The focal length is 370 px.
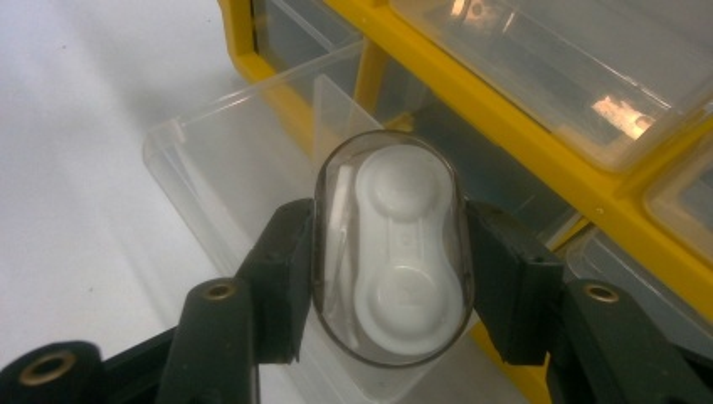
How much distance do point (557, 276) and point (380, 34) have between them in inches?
5.08

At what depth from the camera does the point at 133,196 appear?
22.5 centimetres

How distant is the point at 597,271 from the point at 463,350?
97 millimetres

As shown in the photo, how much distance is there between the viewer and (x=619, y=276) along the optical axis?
12.4 centimetres

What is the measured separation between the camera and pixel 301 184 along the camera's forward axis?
9.75 inches

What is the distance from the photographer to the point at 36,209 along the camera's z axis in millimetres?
211

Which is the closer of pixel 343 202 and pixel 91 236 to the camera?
pixel 343 202

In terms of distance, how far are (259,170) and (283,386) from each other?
0.444 ft

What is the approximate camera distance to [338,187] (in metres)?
0.09

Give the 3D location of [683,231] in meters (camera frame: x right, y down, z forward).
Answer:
(0.098, 0.009, 0.108)

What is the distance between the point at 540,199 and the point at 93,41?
348mm

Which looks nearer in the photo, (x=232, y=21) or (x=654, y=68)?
(x=654, y=68)

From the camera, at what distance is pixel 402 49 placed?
15.4 cm

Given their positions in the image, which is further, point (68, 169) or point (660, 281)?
point (68, 169)

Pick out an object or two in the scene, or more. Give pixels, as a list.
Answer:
- clear oval case (390,258)

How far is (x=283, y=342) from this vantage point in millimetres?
73

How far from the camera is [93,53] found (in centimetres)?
28.7

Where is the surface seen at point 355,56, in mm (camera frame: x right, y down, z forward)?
(0, -68, 170)
